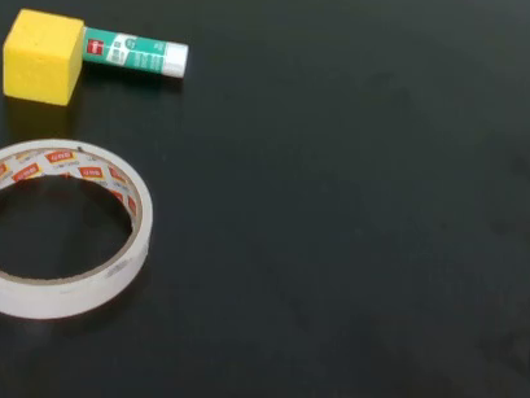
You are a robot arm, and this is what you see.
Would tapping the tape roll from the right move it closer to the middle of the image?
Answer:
No.
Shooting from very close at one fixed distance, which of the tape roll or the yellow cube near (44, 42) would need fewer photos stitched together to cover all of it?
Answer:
The yellow cube.
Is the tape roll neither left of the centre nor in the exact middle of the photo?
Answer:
No.
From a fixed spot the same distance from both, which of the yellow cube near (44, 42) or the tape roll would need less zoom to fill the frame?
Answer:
The tape roll.
